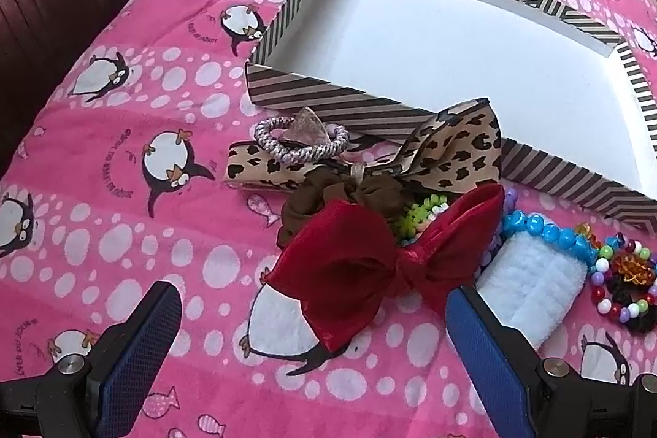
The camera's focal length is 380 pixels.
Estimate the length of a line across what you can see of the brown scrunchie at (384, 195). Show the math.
Actual size ~ 6.0 cm
Opposite edges: (281, 212), (401, 183)
Apparent size = sqrt((401 - 281)**2 + (212 - 183)**2) = 123 px
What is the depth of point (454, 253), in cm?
16.4
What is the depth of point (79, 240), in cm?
18.9
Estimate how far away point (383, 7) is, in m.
0.309
